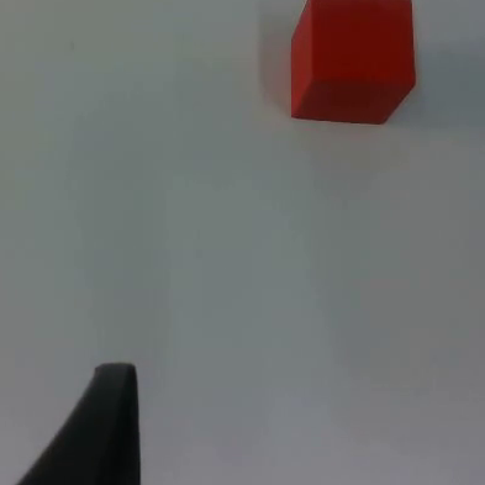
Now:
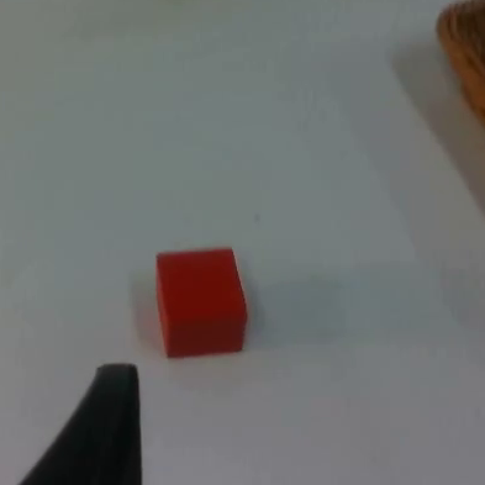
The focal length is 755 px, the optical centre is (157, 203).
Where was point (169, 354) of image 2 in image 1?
[297, 115]
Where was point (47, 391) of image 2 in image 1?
[149, 135]
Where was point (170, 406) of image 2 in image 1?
[290, 176]
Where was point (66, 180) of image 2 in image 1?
out of view
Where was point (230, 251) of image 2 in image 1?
[407, 1]
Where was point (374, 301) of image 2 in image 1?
out of view
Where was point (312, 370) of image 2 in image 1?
[467, 161]
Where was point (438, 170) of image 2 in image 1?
out of view
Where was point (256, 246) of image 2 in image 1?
out of view
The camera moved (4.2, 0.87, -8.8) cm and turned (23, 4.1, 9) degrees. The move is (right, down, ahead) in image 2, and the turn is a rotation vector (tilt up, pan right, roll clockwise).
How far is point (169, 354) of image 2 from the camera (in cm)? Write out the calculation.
Match in image 1: (297, 115)
Lens distortion: small
Without the rotation = (297, 115) rotated by (-23, -4.1, -9) degrees = (253, 405)
Parallax in x = 253 - 169 = 84 px
Pixels from centre = 253 - 157 = 96 px
Depth = (focal length * move right - pixels from centre * move ahead) / parallax = (755 * 4.2 - 96 * (-8.8)) / 84 = (3171 - (-844.8)) / 84 = 4015.8 / 84 = 47.8 cm
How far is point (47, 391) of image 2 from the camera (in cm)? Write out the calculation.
Match in image 1: (149, 135)
Lens distortion: small
Without the rotation = (149, 135) rotated by (-23, -4.1, -9) degrees = (106, 452)
Parallax in y = 452 - 391 = 61 px
Pixels from centre = 452 - 203 = 249 px
Depth = (focal length * move down - pixels from centre * move ahead) / parallax = (755 * 0.87 - 249 * (-8.8)) / 61 = (656.85 - (-2191.2)) / 61 = 2848.05 / 61 = 46.7 cm
